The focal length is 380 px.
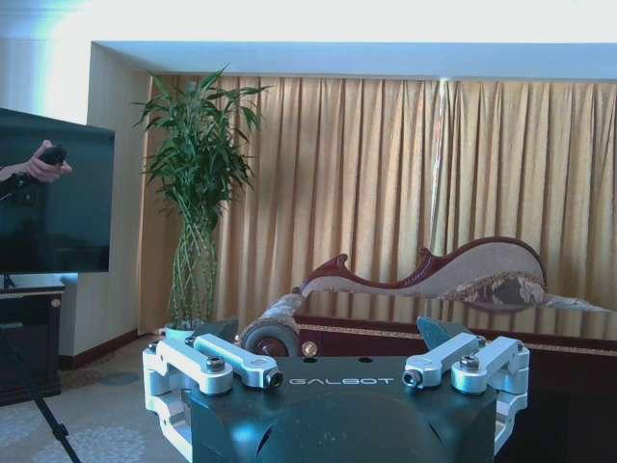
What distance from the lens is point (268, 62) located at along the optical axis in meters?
2.829

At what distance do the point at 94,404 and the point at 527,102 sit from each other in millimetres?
3771

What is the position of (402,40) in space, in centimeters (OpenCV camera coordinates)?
(57.8, -123.2, 236.4)

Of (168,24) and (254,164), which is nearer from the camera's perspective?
(168,24)

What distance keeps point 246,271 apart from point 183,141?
1.236 metres

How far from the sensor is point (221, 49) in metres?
2.633

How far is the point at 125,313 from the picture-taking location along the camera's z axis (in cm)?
320.1

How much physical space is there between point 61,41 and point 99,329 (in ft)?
6.850

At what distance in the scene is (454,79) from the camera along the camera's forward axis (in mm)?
3116

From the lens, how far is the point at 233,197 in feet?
10.694

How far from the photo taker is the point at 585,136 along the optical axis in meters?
3.031

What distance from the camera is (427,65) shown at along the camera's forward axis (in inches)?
107.37

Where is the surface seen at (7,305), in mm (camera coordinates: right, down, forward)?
(-1645, 373, 2044)

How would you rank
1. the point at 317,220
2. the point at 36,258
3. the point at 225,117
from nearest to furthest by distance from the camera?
the point at 36,258 < the point at 225,117 < the point at 317,220

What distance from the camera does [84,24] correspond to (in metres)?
2.596

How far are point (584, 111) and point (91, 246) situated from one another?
3839 millimetres

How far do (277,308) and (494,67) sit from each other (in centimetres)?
226.8

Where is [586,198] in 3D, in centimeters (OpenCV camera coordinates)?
(222.1, -30.8, 302.5)

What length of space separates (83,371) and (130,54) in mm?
2303

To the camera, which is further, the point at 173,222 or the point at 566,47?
the point at 173,222

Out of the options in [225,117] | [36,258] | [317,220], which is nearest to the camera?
[36,258]

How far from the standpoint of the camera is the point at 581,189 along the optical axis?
3031 mm

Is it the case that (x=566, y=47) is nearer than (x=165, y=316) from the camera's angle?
Yes
